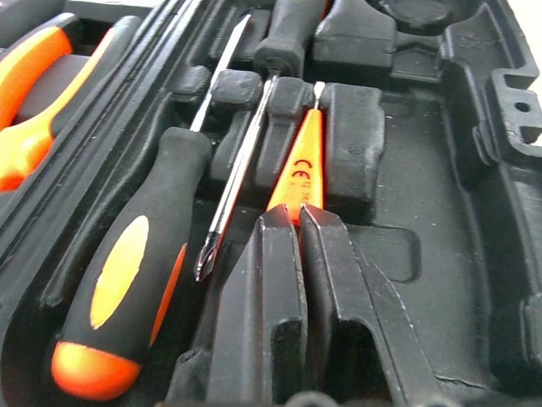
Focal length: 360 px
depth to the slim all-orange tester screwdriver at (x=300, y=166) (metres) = 0.11
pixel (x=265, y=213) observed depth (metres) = 0.12
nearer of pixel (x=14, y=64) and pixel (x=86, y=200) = pixel (x=86, y=200)
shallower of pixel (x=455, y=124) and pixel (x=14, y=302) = pixel (x=14, y=302)
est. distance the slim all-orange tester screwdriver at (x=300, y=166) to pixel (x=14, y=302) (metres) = 0.08
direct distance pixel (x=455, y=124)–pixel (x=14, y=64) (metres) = 0.17
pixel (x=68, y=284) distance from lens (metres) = 0.09
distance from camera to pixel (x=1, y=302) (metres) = 0.08
